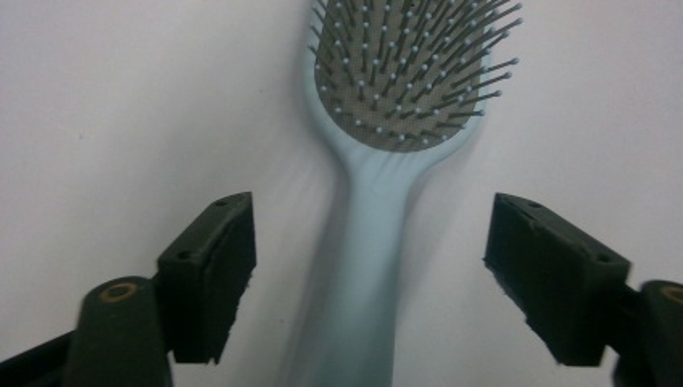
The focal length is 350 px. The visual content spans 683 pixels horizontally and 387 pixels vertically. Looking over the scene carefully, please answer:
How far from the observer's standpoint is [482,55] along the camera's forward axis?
12.2 cm

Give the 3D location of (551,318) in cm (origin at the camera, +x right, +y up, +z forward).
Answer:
(4.5, -2.7, 7.5)

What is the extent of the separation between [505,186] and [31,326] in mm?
192

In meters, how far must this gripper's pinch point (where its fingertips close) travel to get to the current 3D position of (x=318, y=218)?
0.033

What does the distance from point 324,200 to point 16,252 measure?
4.73 inches

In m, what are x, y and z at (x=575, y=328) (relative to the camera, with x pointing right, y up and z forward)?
(0.047, -0.027, 0.069)

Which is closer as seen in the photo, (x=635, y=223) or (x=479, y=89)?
(x=479, y=89)

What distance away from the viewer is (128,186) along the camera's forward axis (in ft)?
0.457

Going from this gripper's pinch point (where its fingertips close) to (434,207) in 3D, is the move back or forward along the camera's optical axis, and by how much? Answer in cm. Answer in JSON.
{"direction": "forward", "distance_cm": 2.9}

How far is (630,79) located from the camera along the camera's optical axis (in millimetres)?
154

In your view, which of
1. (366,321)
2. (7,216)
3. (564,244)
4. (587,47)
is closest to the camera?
(564,244)

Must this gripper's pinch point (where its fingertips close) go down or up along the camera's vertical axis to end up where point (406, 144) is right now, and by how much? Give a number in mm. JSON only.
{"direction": "up", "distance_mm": 25}

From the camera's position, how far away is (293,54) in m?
0.150

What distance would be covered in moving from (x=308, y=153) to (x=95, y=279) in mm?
95

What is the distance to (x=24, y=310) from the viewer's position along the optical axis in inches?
5.16

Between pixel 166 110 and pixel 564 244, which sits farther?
pixel 166 110

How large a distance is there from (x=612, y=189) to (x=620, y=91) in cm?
4.5

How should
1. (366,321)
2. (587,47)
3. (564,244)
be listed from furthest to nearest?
(587,47), (366,321), (564,244)

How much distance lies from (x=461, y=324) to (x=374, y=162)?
7.3cm

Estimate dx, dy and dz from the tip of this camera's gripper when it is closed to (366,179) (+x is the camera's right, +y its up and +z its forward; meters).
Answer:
(-0.001, 0.012, 0.010)

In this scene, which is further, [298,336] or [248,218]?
[298,336]

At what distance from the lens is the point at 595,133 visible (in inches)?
5.91

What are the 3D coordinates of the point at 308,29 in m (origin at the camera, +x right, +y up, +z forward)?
(-0.014, 0.071, 0.151)

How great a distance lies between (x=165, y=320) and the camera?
6.5cm

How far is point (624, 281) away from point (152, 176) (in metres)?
0.151

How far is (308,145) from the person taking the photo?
0.144m

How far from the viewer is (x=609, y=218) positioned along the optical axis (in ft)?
0.477
